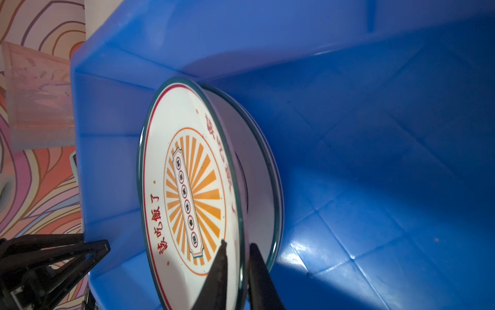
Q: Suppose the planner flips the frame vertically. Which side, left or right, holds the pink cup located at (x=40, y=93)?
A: Left.
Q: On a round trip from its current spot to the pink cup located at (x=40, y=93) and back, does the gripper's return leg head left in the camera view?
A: No.
